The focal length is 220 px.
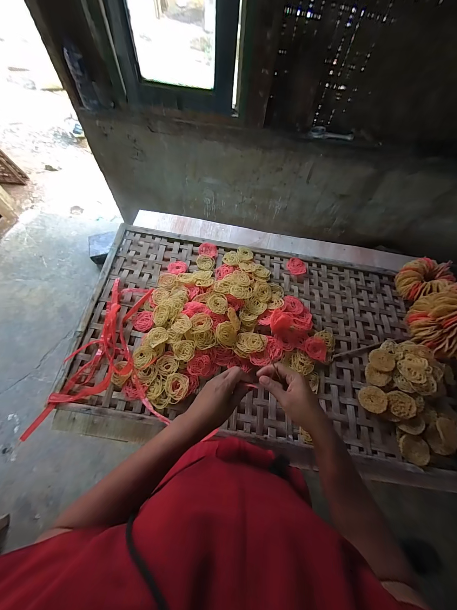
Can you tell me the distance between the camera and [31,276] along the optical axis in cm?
148.0

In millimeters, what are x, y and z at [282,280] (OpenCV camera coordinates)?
(188, -86, 789)

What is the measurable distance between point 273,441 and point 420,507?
3.749ft

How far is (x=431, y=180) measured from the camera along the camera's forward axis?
3.473 ft

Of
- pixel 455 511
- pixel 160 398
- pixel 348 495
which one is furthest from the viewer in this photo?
pixel 455 511

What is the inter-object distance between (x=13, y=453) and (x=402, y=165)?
2279 millimetres

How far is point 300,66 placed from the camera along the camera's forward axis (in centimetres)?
86.8

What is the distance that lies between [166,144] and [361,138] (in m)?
0.897

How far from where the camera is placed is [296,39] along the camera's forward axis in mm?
806

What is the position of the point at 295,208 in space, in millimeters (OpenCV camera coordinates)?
(387, -556, 1292)

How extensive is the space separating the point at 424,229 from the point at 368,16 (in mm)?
988

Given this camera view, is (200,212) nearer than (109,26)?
No

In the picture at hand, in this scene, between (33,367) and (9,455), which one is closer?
(9,455)

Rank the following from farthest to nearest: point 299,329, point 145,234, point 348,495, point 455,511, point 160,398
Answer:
point 455,511 → point 145,234 → point 299,329 → point 160,398 → point 348,495

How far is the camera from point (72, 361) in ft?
2.057

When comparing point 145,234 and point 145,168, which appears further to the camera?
point 145,168

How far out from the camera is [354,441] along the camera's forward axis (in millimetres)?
589

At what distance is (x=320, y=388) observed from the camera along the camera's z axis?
641mm

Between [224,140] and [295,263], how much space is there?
70.4cm

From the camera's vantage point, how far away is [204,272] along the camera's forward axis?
77.1 centimetres

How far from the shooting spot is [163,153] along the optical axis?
1.107 m

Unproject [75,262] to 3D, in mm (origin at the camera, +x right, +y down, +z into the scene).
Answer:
(-1061, -294, 1559)

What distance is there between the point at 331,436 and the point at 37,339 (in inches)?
64.89
